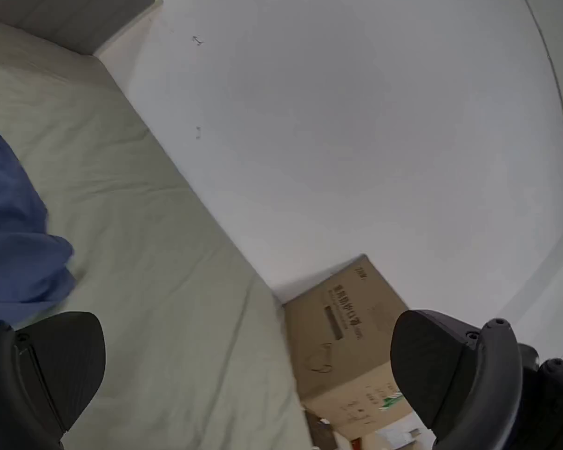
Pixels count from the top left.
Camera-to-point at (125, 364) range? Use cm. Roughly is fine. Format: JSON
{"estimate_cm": 32}
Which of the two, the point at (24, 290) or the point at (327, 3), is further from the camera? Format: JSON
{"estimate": "point at (327, 3)"}
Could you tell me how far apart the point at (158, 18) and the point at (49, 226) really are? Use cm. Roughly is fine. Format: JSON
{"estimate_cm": 102}
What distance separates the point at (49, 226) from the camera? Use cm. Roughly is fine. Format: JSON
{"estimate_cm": 31}
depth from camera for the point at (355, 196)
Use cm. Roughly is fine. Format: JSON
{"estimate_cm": 119}
